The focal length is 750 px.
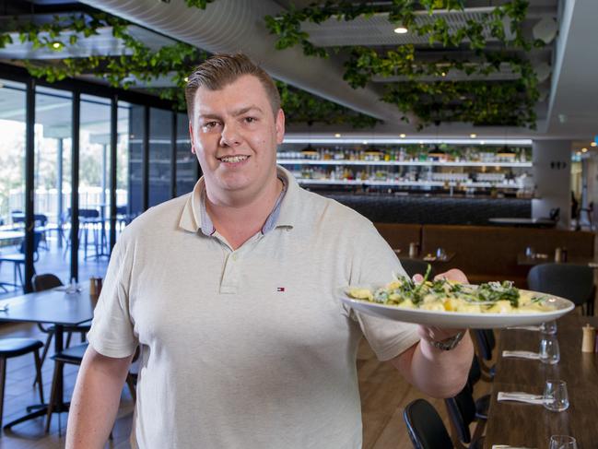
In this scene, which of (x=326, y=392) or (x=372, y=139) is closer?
(x=326, y=392)

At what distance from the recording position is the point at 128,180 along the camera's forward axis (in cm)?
1128

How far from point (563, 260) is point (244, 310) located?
7306mm

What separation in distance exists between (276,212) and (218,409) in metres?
0.46

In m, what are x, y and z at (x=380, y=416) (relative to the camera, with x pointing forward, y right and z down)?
(5.57, 0.60, 1.43)

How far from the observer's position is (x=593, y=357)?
405 centimetres

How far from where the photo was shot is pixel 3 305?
16.6 feet

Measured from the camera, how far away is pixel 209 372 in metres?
1.63

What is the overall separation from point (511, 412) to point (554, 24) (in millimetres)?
5030

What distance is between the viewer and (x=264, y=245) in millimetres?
1704

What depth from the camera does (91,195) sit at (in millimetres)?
10141

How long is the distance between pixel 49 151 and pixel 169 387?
8061mm

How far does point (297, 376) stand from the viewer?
1.62 m

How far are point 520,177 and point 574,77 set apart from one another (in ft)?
37.0

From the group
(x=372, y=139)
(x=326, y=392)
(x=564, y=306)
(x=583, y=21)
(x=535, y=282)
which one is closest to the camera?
(x=564, y=306)

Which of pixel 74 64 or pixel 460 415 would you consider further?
pixel 74 64

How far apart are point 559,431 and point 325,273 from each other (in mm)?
1599

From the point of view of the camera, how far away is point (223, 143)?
1632 millimetres

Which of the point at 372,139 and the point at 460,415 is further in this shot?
the point at 372,139

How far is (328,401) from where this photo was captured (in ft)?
5.44

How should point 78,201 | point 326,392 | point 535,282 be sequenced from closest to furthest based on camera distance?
point 326,392, point 535,282, point 78,201

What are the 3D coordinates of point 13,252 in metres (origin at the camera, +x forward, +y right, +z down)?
(8.70, -3.33, 0.32)

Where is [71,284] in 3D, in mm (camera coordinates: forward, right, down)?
(5812, -1770, 466)
